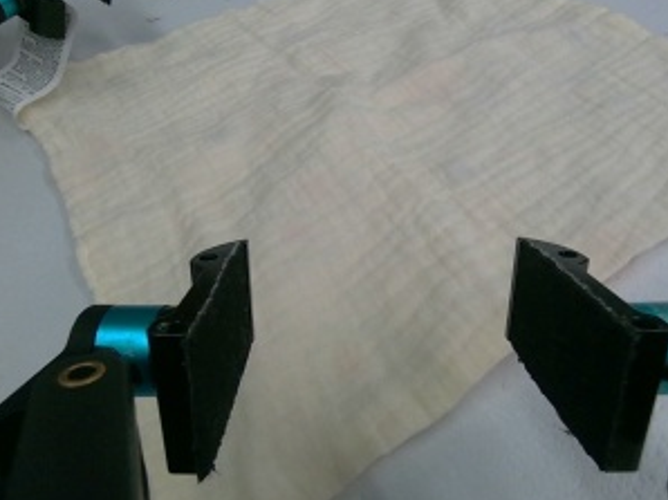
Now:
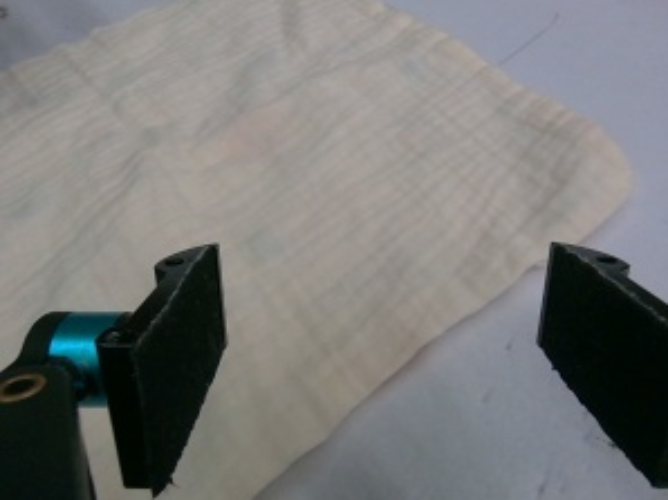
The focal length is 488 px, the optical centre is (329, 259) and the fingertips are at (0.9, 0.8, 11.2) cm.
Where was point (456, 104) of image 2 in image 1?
[625, 66]
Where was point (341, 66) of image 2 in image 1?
[508, 32]
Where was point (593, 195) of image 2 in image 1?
out of view
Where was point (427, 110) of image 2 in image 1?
[597, 71]
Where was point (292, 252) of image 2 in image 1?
[486, 177]
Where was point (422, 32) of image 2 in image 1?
[581, 7]
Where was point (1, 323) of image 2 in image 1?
[214, 221]
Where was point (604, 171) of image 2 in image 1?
out of view
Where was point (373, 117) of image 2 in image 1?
[545, 74]
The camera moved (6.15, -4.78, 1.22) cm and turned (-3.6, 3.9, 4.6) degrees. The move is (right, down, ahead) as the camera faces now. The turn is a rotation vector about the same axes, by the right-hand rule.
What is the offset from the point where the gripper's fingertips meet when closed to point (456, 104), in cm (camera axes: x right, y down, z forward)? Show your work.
Same point in image 1: (625, 66)
Lens distortion: small
With the camera's turn undone = (625, 66) rotated by (3.6, -3.9, -4.6) degrees = (572, 16)
Shift in x = 572 − 456 = 116 px
Pixels from centre = 572 − 329 = 243 px
Depth = (focal length × move right − pixels from centre × move ahead) / shift = (488 × 6.15 − 243 × 1.22) / 116 = (3001.2 − 296.46) / 116 = 2704.74 / 116 = 23.3 cm
Right of the camera = (x − centre x) × depth / focal length = (456 − 329) × 23.3 / 488 = 6.1 cm
Down from the camera = (y − centre y) × depth / focal length = (104 − 259) × 23.3 / 488 = -7.4 cm
From the fingertips = (right, down, depth) − fingertips = (6.1, -7.4, 23.3) − (0.9, 0.8, 11.2) = (5.2, -8.2, 12.1) cm
Between the fingers? no
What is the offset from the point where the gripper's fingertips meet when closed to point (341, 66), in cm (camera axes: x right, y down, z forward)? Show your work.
Same point in image 1: (508, 32)
Lens distortion: small
With the camera's turn undone = (508, 32) rotated by (3.6, -3.9, -4.6) degrees = (456, -14)
Shift in x = 456 − 341 = 115 px
Pixels from centre = 456 − 329 = 127 px
Depth = (focal length × move right − pixels from centre × move ahead) / shift = (488 × 6.15 − 127 × 1.22) / 115 = (3001.2 − 154.94) / 115 = 2846.26 / 115 = 24.8 cm
Right of the camera = (x − centre x) × depth / focal length = (341 − 329) × 24.8 / 488 = 0.6 cm
Down from the camera = (y − centre y) × depth / focal length = (66 − 259) × 24.8 / 488 = -9.8 cm
From the fingertips = (right, down, depth) − fingertips = (0.6, -9.8, 24.8) − (0.9, 0.8, 11.2) = (-0.3, -10.6, 13.6) cm
Between the fingers? no
